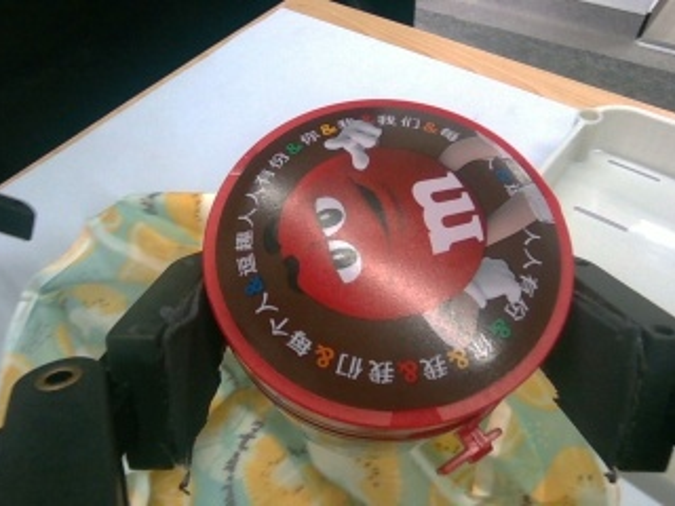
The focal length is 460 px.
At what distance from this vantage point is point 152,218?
218 mm

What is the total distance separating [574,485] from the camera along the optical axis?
17.4 cm

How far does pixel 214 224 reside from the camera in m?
0.068

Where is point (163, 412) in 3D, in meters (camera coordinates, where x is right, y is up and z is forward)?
(-0.026, -0.023, 0.067)

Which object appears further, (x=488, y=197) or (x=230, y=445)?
(x=230, y=445)

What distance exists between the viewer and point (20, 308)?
23.9cm

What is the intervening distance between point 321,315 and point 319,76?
422 millimetres

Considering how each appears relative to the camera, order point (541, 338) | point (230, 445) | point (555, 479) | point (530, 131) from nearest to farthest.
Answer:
point (541, 338), point (555, 479), point (230, 445), point (530, 131)

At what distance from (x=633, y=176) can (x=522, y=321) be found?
0.327m

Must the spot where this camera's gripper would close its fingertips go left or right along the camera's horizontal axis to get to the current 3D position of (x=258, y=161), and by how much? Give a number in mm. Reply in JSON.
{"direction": "left", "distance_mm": 21}

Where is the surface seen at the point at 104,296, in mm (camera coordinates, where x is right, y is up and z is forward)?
(-130, -24, 254)

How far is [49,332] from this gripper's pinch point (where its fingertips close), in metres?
0.208

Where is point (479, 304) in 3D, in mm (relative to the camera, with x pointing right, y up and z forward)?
(19, -7, 61)

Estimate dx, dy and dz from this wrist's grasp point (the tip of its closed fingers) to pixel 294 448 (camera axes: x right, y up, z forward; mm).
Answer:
(-32, -99, 134)

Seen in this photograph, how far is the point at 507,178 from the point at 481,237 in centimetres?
1.2

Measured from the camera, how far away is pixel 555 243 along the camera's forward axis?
2.59 inches

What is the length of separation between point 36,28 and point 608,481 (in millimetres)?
1254

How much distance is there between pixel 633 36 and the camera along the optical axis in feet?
4.702

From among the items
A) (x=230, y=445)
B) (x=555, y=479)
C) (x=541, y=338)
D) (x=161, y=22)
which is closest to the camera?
(x=541, y=338)

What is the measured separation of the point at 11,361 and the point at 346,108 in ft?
0.778

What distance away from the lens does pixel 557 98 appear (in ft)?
1.338

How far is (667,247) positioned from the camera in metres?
0.287

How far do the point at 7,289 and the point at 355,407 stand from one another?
0.380 m

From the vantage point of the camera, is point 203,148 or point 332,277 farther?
point 203,148

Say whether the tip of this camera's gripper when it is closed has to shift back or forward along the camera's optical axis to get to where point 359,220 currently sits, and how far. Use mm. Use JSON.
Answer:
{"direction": "back", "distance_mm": 47}

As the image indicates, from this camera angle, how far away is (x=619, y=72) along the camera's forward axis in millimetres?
1357

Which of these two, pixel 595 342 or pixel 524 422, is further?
pixel 524 422
